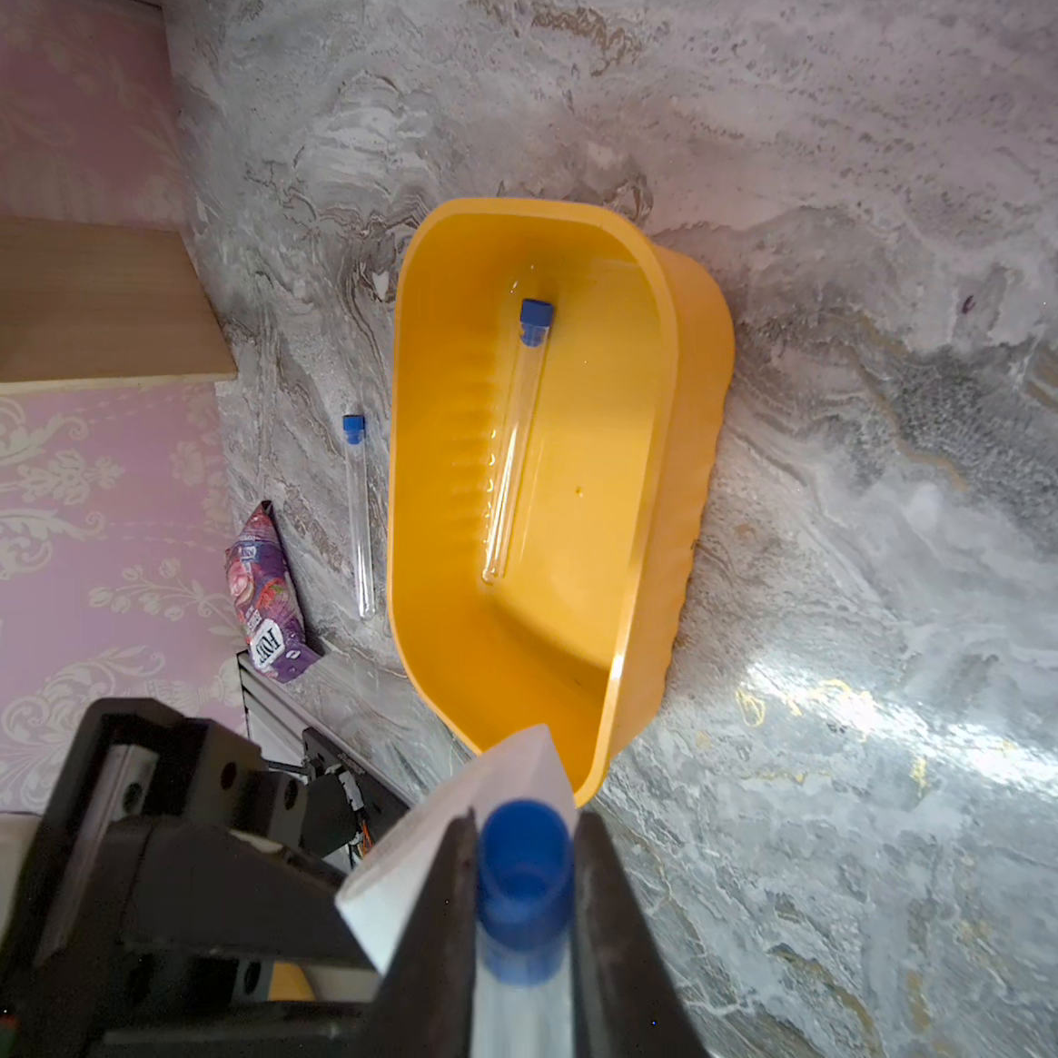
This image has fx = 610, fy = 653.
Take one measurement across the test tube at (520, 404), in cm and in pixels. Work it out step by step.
Physical size ≈ 15.8 cm
Edges: (491, 582), (538, 301)
Apparent size = √((538 - 491)² + (582 - 301)²) = 285 px
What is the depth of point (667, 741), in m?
0.308
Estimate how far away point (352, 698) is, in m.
0.574
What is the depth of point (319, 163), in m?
0.460
